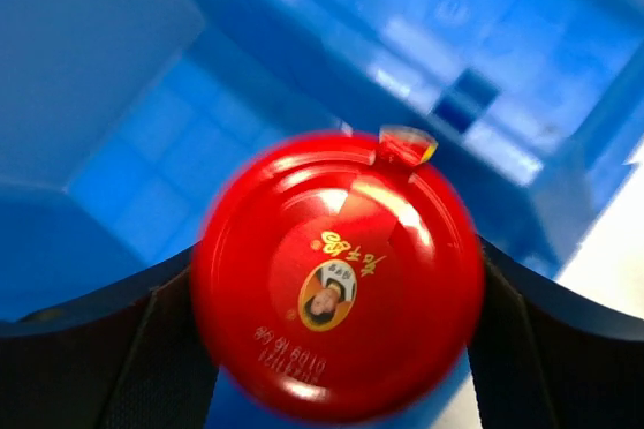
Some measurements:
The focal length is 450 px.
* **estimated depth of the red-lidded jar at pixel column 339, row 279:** 99 millimeters
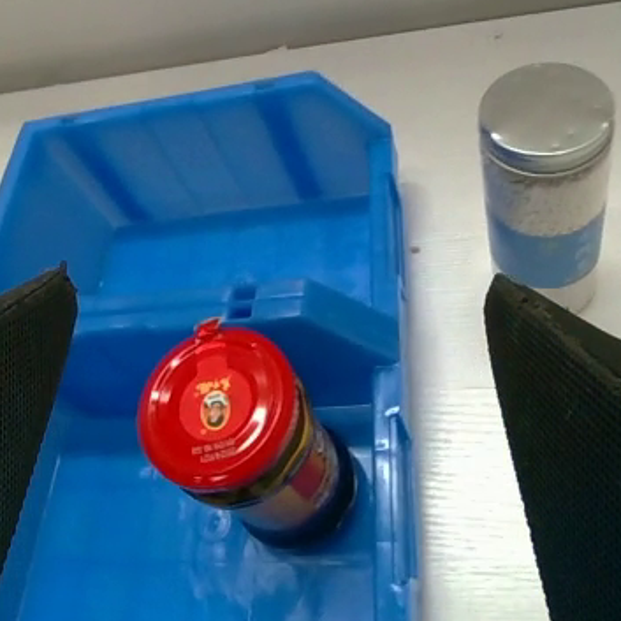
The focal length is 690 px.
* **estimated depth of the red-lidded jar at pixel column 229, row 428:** 262 millimeters
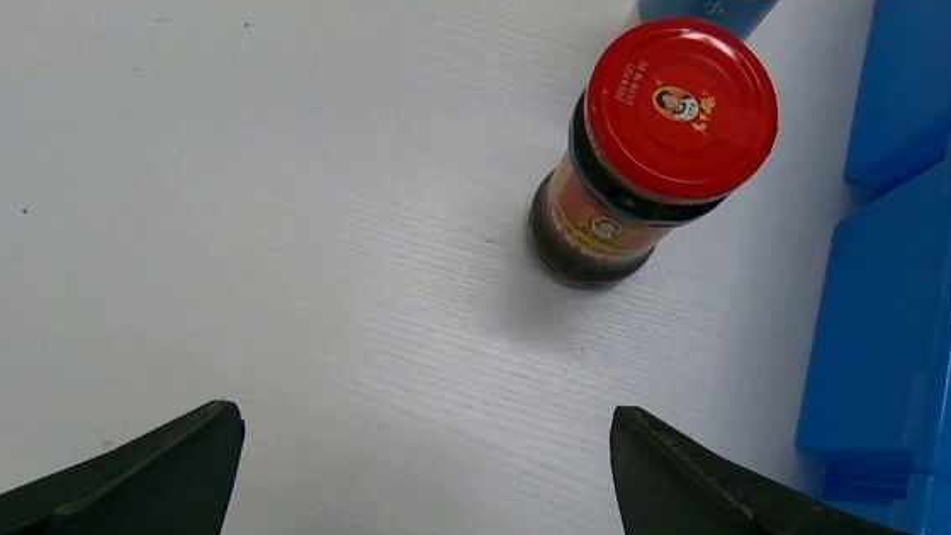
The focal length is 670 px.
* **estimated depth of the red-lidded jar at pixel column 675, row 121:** 223 millimeters
